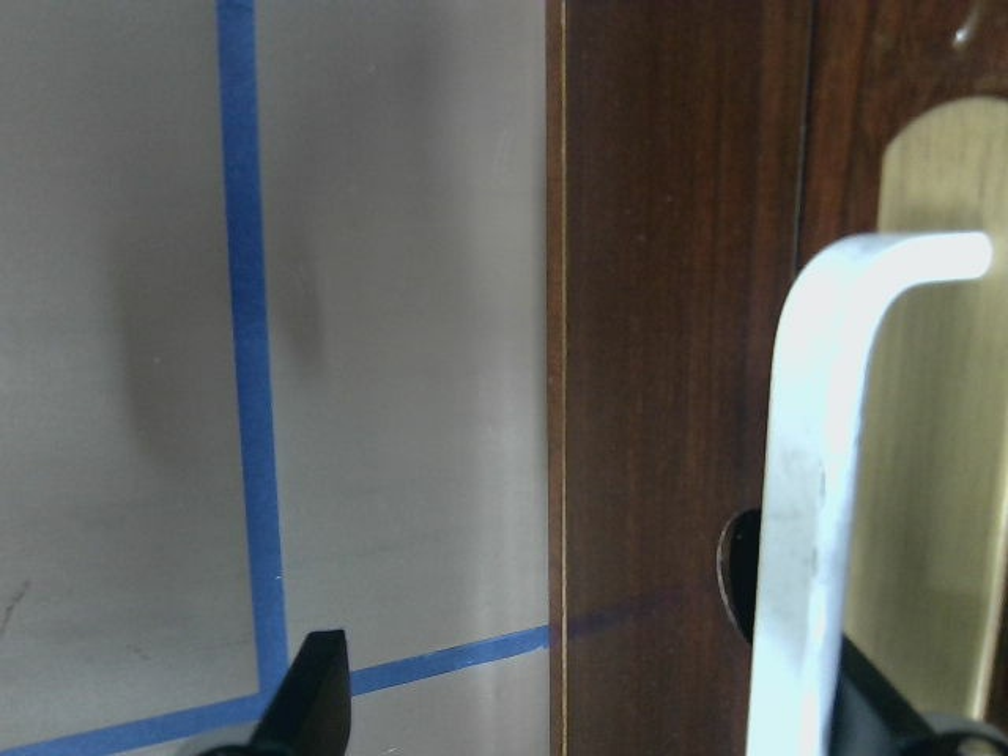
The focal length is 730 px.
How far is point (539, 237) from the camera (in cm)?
26.2
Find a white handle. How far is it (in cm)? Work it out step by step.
Pixel: (802, 473)
Opposite edges: (749, 696), (904, 234)
Span in the image = sqrt((904 - 749)^2 + (696 - 234)^2) = 487 px
Physical span: about 8.2 cm
Depth = focal length * physical span / span in the image = 730 * 8.2 / 487 = 12.3 cm
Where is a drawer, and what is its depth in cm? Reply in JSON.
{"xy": [848, 144], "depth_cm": 14.7}
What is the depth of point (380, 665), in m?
0.265
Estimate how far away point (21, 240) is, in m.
0.197
